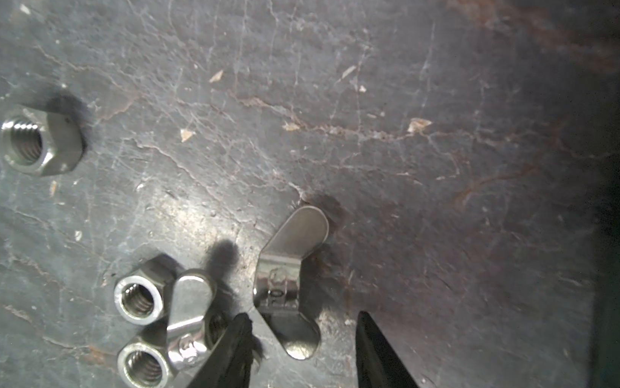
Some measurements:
Query: In the actual world, point x=181, y=338 is how far from the silver wing nut at x=284, y=279?
Result: 4.6 centimeters
Query: Depth to the silver wing nut at x=284, y=279, please.
Result: 9.6 centimeters
Query: Quick one: depth of point x=524, y=178?
Result: 9.4 centimeters
Query: Now find how far point x=331, y=137 is from point x=454, y=140.
Result: 4.4 centimeters
